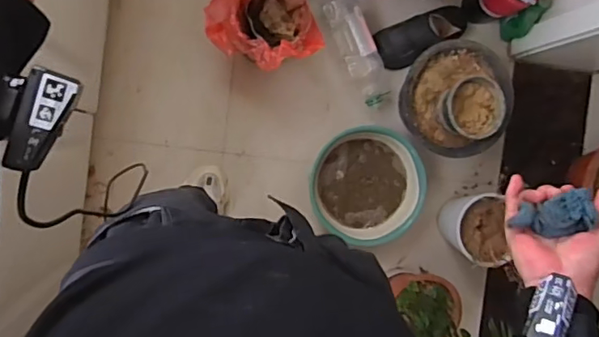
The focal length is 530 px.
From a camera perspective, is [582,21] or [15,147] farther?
[582,21]

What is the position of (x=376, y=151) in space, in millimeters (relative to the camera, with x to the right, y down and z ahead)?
(214, -46, 1479)

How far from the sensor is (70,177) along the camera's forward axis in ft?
4.171

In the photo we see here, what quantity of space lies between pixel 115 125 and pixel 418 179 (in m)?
0.820

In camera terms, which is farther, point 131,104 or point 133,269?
point 131,104

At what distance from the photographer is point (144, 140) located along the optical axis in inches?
55.96

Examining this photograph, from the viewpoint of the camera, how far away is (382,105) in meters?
1.480

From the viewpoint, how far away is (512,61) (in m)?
1.560

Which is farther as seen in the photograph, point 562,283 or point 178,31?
point 178,31

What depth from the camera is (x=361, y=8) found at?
1.437 m

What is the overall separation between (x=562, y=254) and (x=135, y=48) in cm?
116.2

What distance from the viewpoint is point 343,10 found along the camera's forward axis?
1.422m

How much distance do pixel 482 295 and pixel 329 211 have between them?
0.543 meters

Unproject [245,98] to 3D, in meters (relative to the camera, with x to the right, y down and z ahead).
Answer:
(-0.149, -0.194, 1.478)

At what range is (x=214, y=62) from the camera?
1454mm

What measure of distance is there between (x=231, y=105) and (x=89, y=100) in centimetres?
36.6

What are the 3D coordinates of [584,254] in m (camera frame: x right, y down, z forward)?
(0.303, 0.092, 0.567)

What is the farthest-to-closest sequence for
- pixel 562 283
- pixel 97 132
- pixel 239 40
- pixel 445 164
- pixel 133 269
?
pixel 445 164 > pixel 97 132 > pixel 239 40 > pixel 562 283 > pixel 133 269

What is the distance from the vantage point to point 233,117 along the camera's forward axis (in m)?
1.477

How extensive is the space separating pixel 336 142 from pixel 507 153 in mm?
584

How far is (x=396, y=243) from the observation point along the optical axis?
1.512 metres

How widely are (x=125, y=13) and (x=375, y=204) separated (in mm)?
841

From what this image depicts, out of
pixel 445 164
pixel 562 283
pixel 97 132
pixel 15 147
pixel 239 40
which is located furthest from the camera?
pixel 445 164
